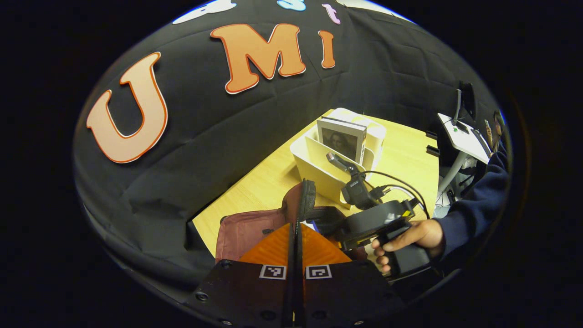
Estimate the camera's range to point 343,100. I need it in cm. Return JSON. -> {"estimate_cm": 96.1}
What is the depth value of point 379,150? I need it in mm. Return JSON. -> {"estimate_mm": 483}
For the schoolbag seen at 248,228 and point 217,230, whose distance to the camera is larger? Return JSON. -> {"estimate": "point 217,230"}
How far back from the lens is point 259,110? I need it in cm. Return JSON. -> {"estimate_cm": 47.8}
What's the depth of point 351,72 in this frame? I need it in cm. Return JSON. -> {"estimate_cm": 78.9}
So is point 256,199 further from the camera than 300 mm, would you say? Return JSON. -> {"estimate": true}
